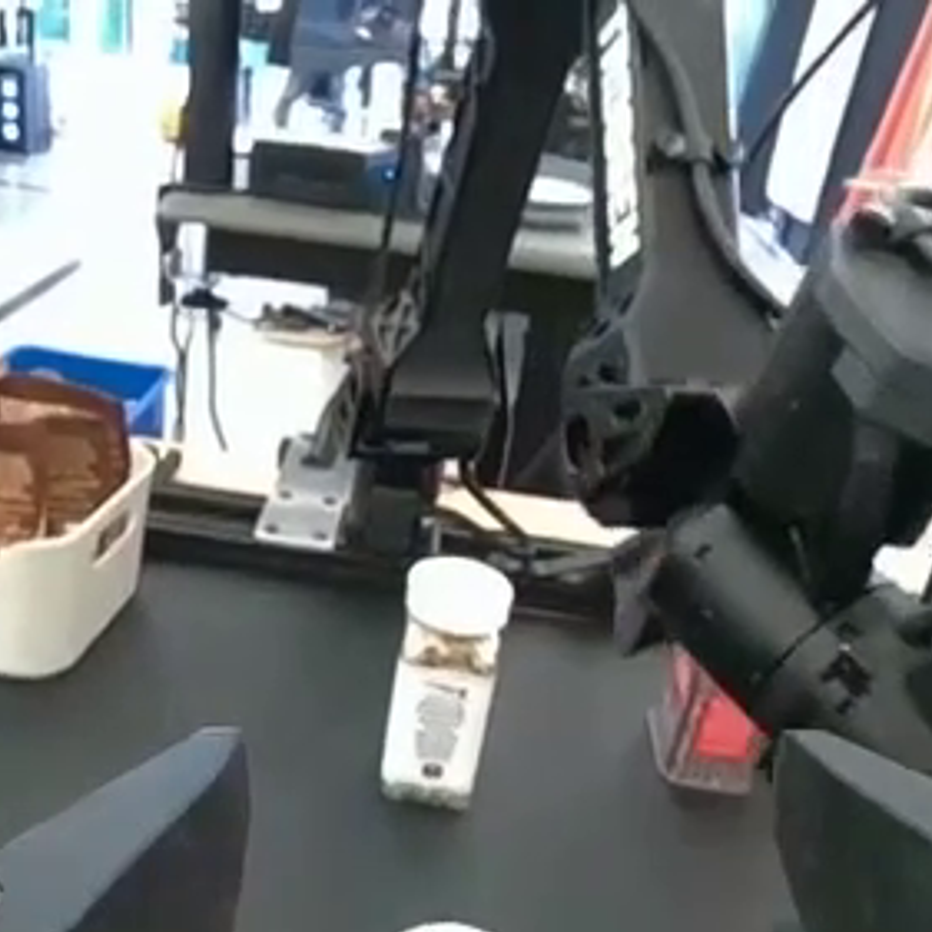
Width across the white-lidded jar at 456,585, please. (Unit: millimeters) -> around 42 millimeters
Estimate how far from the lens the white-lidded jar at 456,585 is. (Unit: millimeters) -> around 468 millimeters
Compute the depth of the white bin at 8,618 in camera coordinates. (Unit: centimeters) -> around 51.8 centimeters
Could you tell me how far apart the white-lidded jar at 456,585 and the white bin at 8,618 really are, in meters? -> around 0.220 meters
